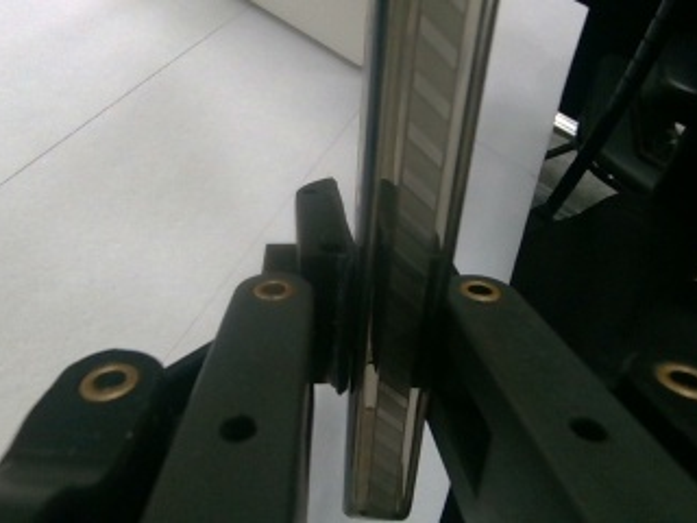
Q1. Find the depth of point (x=107, y=251). I need it in m.
A1. 0.174 metres.

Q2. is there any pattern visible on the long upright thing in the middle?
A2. yes, it has slanted light and darker stripes running along it.

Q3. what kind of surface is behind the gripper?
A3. it's a smooth, whitish surface with thin seam lines across it.

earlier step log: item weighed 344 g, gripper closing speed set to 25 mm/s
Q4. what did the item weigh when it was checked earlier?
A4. it weighed 344 g.

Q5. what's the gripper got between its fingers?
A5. it's holding a long, narrow, shiny object that looks see-through or reflective.

Q6. How far do you reckon point (x=218, y=225) is from the spot at (x=412, y=219)? I need it in m.
A6. 0.137 metres.

